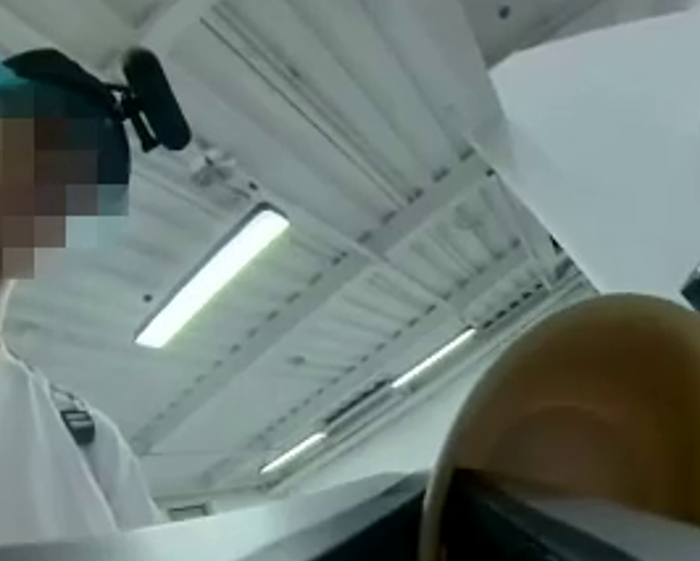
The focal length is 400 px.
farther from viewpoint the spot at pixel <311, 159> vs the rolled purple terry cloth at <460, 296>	rolled purple terry cloth not found
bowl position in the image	<630, 406>
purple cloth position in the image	no purple cloth visible
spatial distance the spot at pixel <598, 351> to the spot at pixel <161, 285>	283 centimeters
